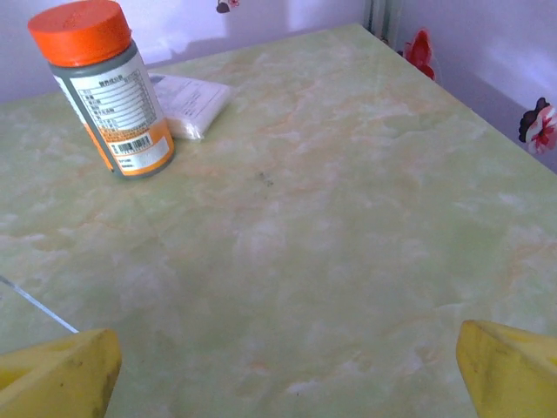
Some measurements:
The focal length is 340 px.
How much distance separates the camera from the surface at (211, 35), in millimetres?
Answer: 399
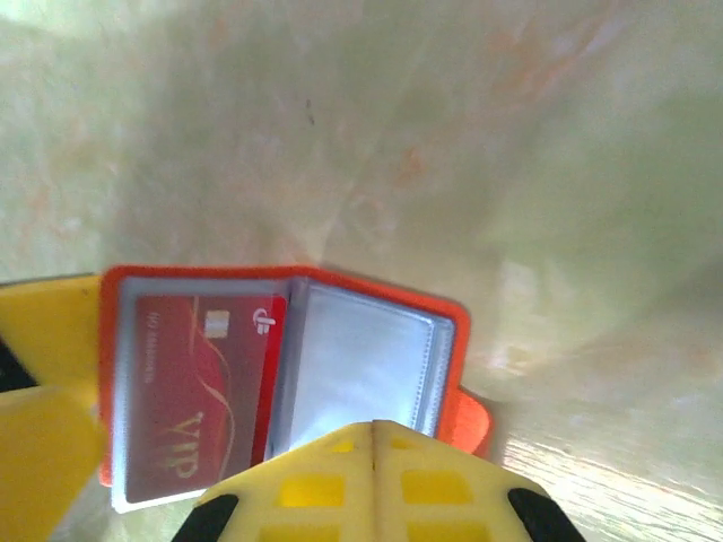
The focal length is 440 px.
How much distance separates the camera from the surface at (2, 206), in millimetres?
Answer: 345
